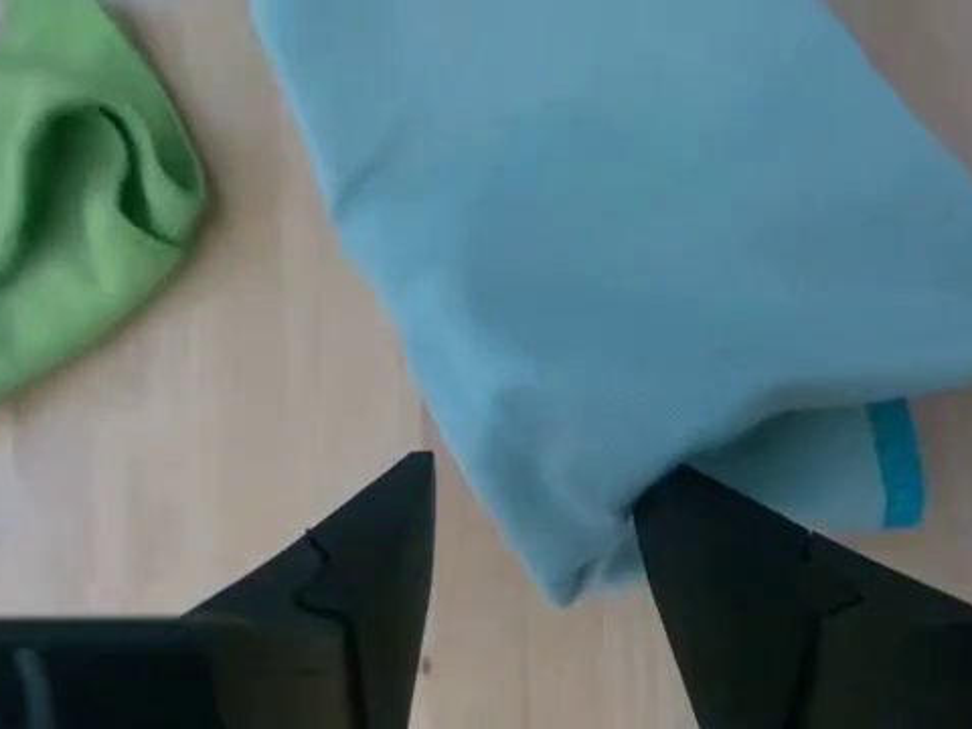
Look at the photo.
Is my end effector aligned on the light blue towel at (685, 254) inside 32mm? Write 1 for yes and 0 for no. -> 0
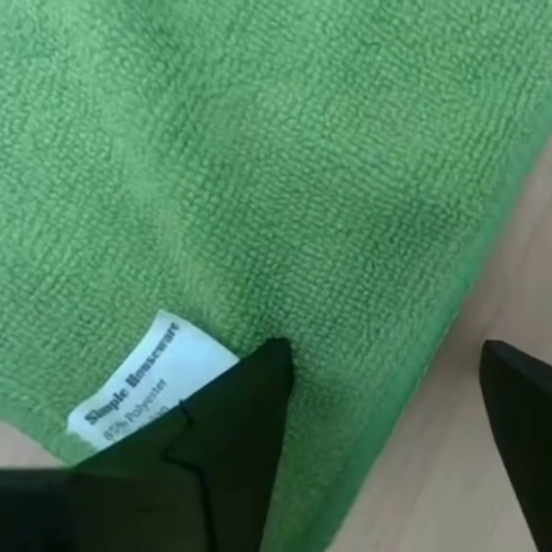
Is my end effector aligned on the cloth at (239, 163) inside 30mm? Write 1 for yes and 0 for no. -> 0
